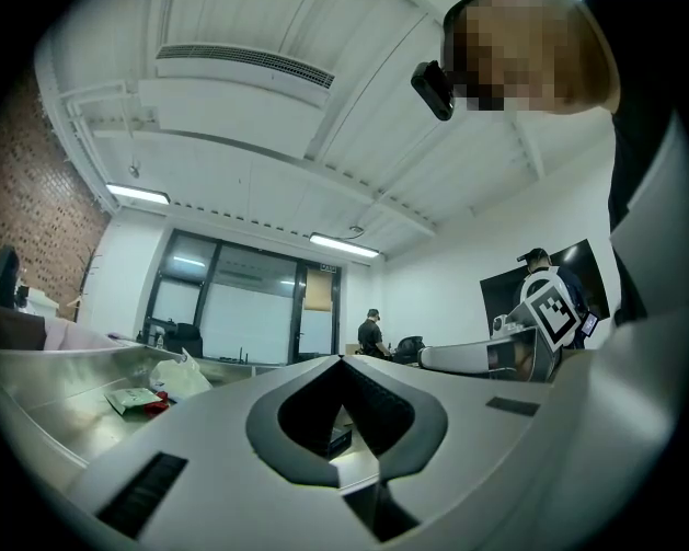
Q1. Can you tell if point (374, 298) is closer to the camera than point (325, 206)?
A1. no

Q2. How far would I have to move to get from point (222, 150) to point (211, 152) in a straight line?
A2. 35 cm

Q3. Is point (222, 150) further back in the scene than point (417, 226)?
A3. no

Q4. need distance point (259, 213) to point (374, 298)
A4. 284 cm

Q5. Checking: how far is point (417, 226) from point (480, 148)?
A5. 147 cm

